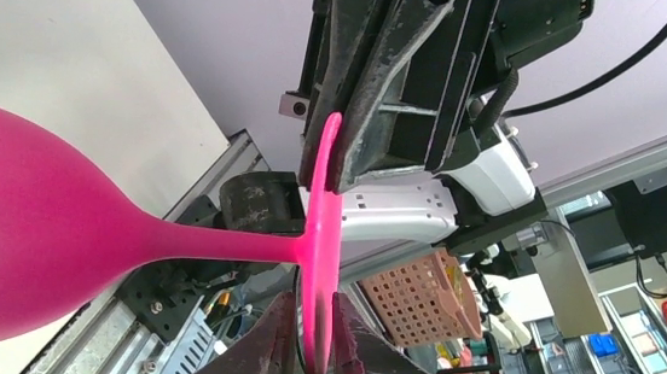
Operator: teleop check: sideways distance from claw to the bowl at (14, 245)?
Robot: left 70 millimetres
